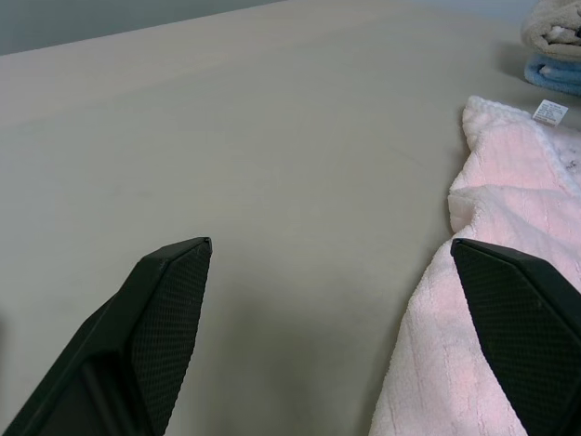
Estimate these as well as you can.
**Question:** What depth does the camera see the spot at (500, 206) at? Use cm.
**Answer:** 21.2 cm.

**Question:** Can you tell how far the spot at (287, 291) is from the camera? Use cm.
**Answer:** About 18.4 cm from the camera.

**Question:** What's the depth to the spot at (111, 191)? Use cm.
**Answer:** Close to 23.7 cm.

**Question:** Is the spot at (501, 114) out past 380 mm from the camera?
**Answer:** no

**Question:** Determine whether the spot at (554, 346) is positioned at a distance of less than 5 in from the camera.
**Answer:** yes

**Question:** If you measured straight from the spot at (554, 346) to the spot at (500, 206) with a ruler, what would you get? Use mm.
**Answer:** Close to 170 mm.

